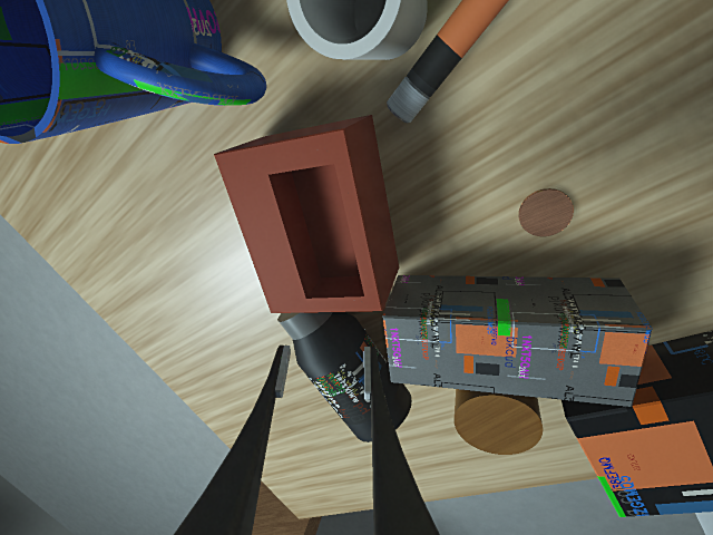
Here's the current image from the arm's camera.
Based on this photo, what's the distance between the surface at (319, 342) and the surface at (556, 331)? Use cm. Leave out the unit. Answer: 11.3
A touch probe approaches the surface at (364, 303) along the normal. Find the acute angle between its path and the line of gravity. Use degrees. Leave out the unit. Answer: 0
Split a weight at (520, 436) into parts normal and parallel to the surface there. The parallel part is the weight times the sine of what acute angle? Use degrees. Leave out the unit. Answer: 0
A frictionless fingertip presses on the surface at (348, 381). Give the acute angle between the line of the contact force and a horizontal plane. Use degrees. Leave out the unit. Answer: 63
